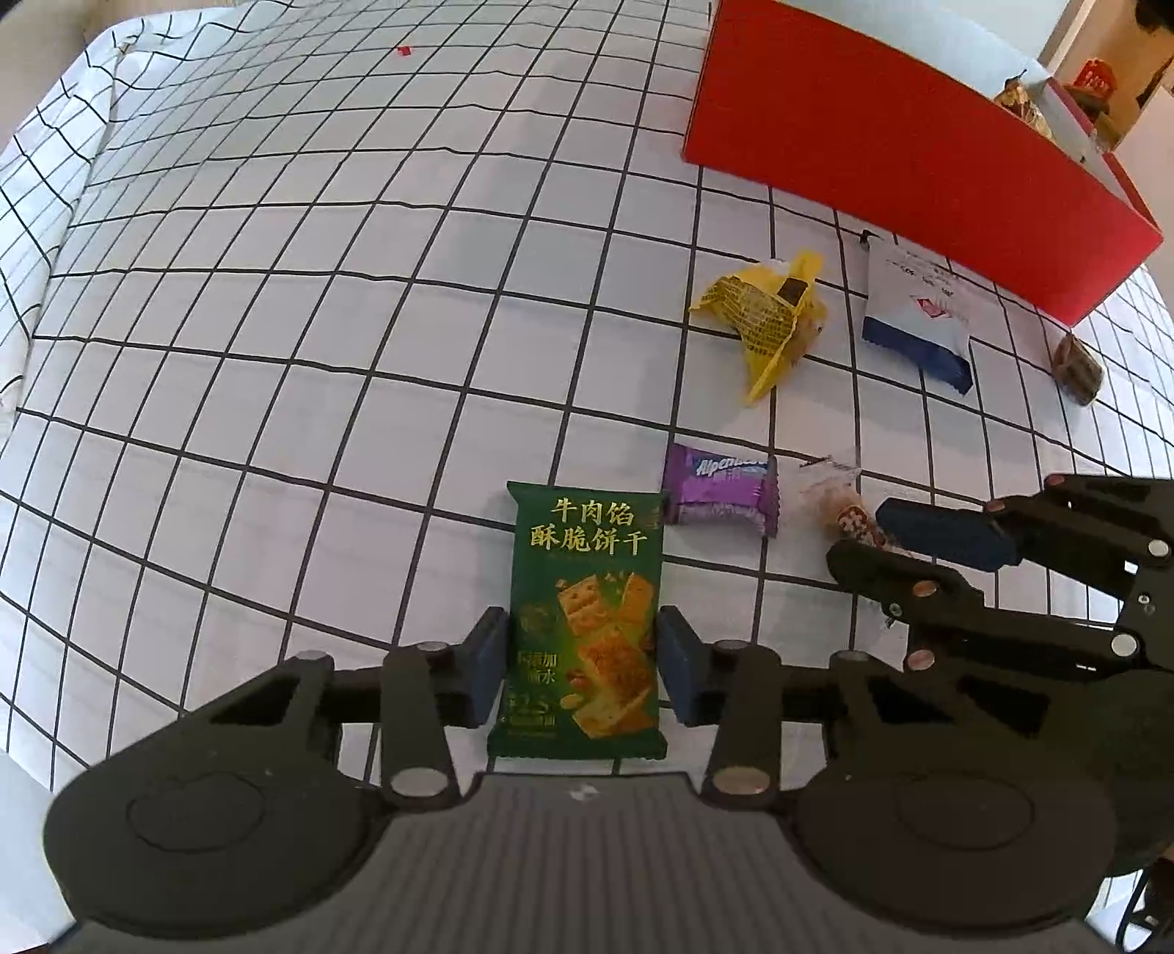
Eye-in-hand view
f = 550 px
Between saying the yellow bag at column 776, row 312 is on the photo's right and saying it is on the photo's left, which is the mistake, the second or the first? The second.
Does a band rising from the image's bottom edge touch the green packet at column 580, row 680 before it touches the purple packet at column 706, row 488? Yes.
